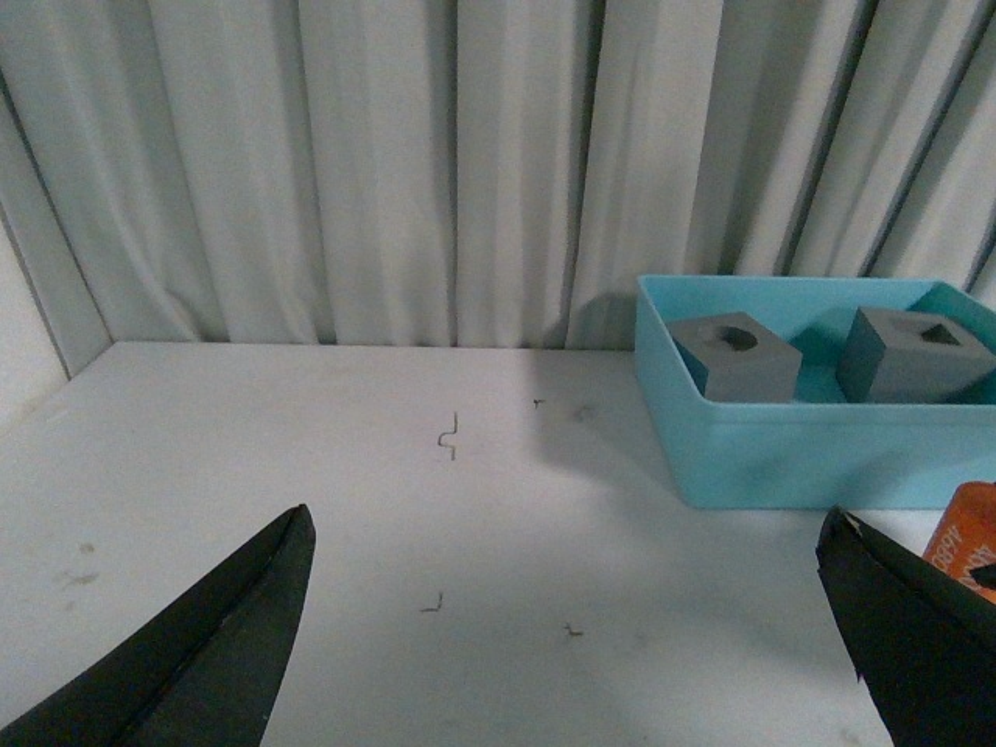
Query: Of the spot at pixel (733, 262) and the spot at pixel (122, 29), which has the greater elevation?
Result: spot at pixel (122, 29)
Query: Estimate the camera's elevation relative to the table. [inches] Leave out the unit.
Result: 13.3
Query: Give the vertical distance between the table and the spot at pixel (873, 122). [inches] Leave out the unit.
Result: 9.6
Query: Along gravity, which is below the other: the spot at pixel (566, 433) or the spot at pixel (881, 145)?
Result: spot at pixel (566, 433)
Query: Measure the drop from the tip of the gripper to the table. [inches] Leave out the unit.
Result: 10.5
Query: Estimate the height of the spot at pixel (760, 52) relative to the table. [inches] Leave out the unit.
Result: 11.7
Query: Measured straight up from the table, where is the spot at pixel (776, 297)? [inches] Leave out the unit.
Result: 3.1
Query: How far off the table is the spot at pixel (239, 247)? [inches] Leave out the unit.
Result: 4.8
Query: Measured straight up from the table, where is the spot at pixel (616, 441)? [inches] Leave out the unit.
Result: 0.0
